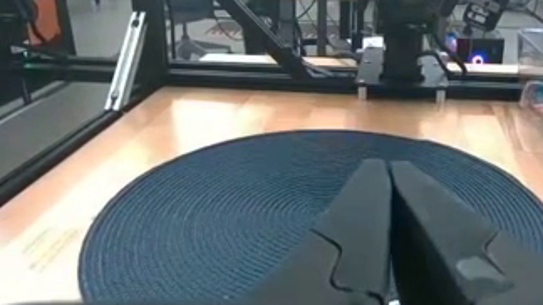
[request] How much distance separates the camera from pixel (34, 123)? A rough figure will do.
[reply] about 2954 mm
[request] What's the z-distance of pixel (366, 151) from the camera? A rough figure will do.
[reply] about 582 mm
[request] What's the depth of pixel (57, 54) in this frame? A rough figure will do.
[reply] about 905 mm
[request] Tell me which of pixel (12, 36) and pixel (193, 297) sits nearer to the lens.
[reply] pixel (193, 297)
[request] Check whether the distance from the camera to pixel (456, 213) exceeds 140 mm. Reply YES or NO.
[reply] NO
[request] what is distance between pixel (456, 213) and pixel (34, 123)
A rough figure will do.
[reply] about 3134 mm
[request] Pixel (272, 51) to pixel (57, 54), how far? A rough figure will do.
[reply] about 370 mm
